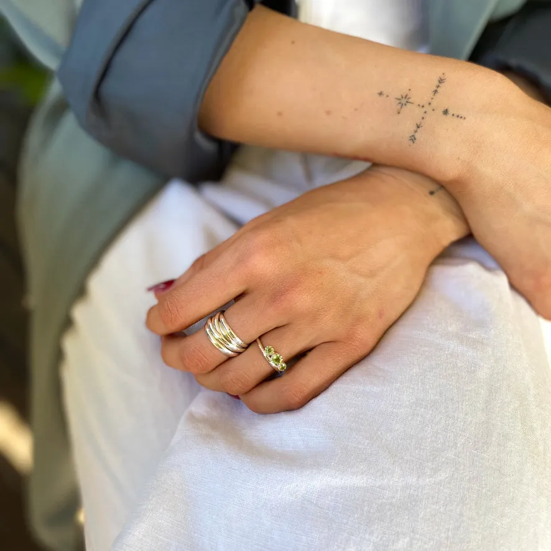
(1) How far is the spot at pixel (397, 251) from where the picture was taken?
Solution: 0.340 metres
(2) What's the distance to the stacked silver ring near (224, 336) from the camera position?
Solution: 0.318 metres
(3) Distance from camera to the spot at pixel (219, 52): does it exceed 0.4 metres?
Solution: Nope
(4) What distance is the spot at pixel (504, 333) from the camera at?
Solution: 0.316 metres
